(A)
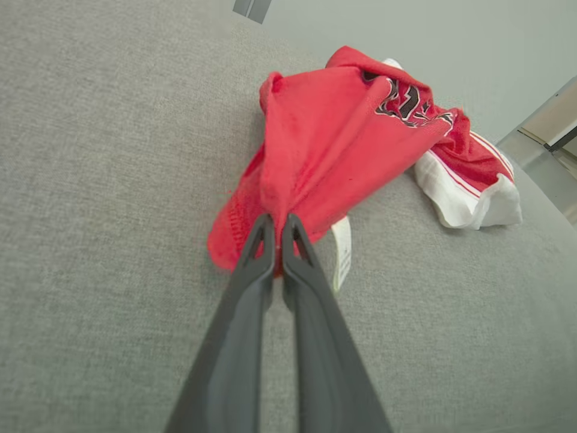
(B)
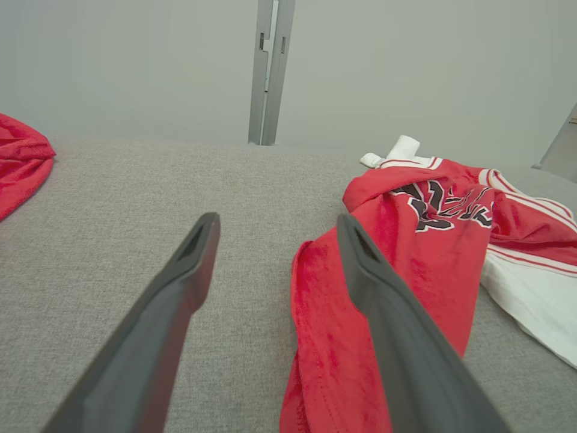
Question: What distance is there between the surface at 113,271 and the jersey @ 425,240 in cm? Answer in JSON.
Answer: {"result_cm": 25.1}

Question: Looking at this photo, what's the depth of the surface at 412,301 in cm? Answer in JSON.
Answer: {"result_cm": 7.4}

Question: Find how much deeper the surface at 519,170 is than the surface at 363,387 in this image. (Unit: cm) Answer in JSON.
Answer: {"result_cm": 40.7}

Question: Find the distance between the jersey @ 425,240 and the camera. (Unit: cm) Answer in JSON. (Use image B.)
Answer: {"result_cm": 25.1}

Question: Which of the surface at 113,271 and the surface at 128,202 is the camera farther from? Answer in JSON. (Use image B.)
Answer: {"result": "surface at 128,202"}

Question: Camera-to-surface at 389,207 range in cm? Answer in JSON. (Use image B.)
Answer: {"result_cm": 26.4}

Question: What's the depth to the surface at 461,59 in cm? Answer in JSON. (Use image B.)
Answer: {"result_cm": 78.2}

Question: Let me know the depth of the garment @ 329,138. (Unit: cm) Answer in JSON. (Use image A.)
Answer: {"result_cm": 17.8}

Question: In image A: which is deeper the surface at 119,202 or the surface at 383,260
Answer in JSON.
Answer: {"result": "surface at 383,260"}

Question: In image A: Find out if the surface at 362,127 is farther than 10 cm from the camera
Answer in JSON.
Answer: {"result": true}

